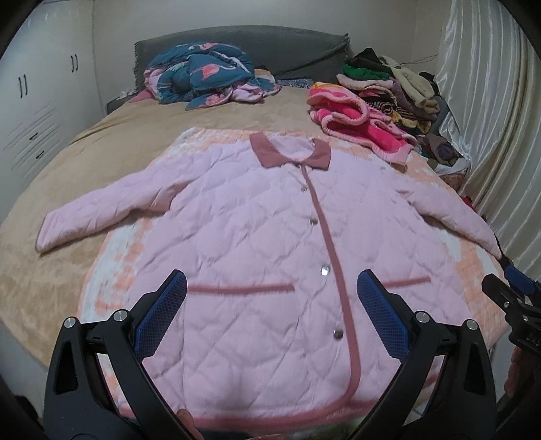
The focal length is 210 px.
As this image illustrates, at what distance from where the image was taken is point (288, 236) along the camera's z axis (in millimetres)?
333

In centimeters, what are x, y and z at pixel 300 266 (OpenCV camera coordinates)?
(4.3, 7.2, 29.1)

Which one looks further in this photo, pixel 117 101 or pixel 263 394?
pixel 117 101

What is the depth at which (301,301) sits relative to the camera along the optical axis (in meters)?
0.251

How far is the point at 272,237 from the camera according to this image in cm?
33.0

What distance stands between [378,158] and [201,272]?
67.5 centimetres

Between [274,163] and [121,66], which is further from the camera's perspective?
[121,66]

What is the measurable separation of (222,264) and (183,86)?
1.317 meters

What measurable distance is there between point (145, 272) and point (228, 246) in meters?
0.135

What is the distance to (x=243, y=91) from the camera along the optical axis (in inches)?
39.89

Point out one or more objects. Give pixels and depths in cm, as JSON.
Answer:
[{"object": "bed", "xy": [112, 142], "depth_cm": 70.2}, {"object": "jacket", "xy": [257, 257], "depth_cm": 29.9}]

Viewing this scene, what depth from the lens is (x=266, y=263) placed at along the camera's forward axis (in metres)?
0.293

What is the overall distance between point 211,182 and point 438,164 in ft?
5.307

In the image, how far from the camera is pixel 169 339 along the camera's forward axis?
19.8cm

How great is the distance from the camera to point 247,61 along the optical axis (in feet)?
3.992

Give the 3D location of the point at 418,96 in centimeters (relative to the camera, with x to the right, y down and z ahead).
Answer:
(122.1, -98.2, 117.9)

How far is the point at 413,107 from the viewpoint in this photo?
50.97 inches

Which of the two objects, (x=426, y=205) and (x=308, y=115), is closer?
(x=426, y=205)
